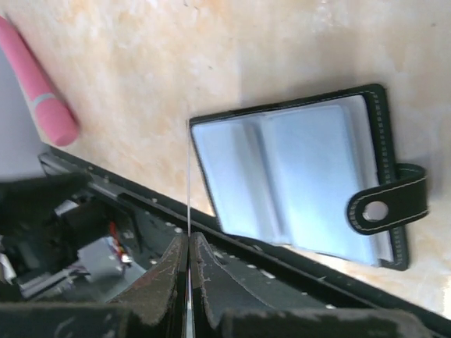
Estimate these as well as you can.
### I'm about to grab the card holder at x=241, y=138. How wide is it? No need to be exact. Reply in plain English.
The breadth of the card holder at x=241, y=138 is about 10 cm.

